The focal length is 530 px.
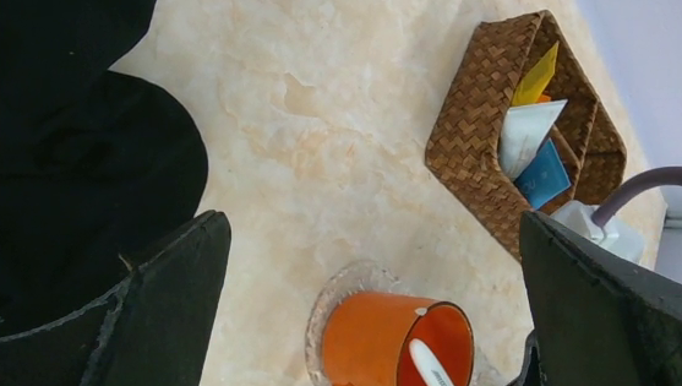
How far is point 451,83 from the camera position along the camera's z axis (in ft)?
1.752

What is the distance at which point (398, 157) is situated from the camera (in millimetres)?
481

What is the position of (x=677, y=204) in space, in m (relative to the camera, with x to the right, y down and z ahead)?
(0.665, 0.023, 1.005)

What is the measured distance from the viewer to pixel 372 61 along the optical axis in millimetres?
459

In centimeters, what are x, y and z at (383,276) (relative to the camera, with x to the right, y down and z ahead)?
(3.8, 7.3, 47.0)

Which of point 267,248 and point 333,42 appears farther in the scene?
point 333,42

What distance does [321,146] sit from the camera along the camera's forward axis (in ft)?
1.384

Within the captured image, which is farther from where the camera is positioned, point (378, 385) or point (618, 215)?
point (618, 215)

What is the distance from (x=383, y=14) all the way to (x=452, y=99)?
110 millimetres

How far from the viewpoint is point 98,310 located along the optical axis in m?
0.084

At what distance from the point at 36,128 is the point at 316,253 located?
224 millimetres

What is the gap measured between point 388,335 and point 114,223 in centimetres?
19.1

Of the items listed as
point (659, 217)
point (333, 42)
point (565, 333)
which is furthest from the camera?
point (659, 217)

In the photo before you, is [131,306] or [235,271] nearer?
[131,306]

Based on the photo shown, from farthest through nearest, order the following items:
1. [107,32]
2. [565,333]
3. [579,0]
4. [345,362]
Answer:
[579,0]
[345,362]
[107,32]
[565,333]

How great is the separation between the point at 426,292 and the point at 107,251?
0.303 m

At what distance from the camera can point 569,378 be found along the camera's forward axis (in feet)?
0.364

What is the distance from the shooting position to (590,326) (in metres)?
0.099

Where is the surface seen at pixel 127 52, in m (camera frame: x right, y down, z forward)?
(-0.117, -0.078, 0.292)

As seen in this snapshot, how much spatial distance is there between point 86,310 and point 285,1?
0.353 m

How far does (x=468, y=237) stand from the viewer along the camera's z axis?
0.555 meters

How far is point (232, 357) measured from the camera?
0.373 meters

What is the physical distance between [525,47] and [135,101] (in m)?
0.362
